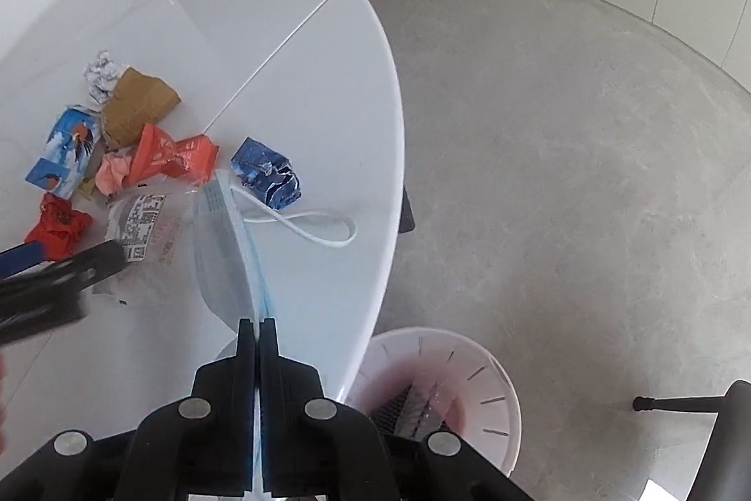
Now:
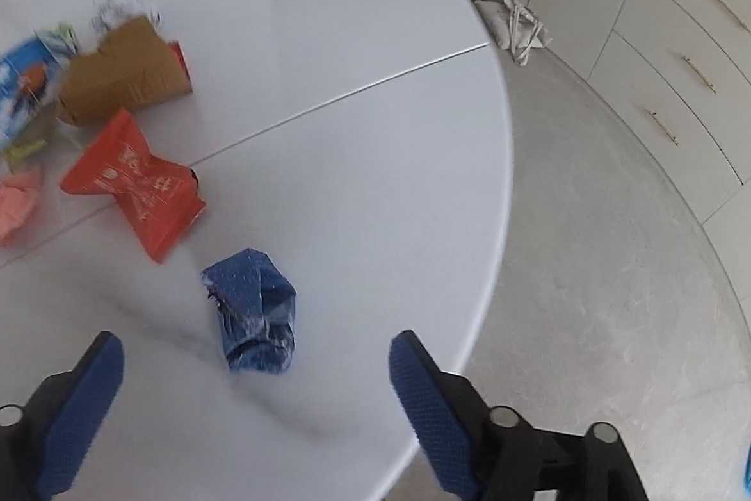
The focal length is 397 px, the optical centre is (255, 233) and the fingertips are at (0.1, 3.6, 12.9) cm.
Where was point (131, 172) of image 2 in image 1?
[170, 148]
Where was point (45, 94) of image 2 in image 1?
[93, 137]
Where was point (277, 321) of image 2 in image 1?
[283, 168]
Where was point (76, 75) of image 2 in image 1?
[110, 116]
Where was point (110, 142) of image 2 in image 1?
[149, 141]
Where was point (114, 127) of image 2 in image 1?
[147, 133]
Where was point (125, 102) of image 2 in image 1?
[146, 119]
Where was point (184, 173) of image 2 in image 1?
[200, 137]
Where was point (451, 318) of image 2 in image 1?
[382, 137]
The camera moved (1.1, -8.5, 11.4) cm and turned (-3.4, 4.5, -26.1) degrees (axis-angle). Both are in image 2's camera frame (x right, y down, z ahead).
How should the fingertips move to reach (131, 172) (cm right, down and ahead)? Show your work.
Same point in image 1: (170, 148)
Lens distortion: small
With the camera's turn undone = (170, 148) rotated by (3.4, -4.5, 26.1) degrees = (190, 85)
Disparity in y = 85 - 172 = -87 px
Pixels from centre = 85 - 233 = -148 px
Depth = (focal length * move down - pixels from centre * move ahead) / disparity = (397 * (-8.5) - (-148) * 11.4) / (-87) = (-3374.5 - (-1687.2)) / (-87) = -1687.3 / (-87) = 19.4 cm
Right of the camera ~ -6.3 cm
Down from the camera ~ -3.1 cm
From the fingertips = (right, down, depth) - fingertips = (-6.3, -3.1, 19.4) - (0.1, 3.6, 12.9) = (-6.4, -6.7, 6.5) cm
Would closing now pinch that exact spot? no
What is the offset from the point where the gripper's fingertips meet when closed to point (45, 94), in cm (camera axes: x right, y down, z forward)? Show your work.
Same point in image 1: (93, 137)
Lens distortion: too large to triangulate
Estimated depth ~ 20.2 cm
Right of the camera ~ -12.5 cm
Down from the camera ~ -8.3 cm
From the fingertips = (right, down, depth) - fingertips = (-12.5, -8.3, 20.2) - (0.1, 3.6, 12.9) = (-12.6, -11.9, 7.3) cm
Would closing now pinch that exact spot? no
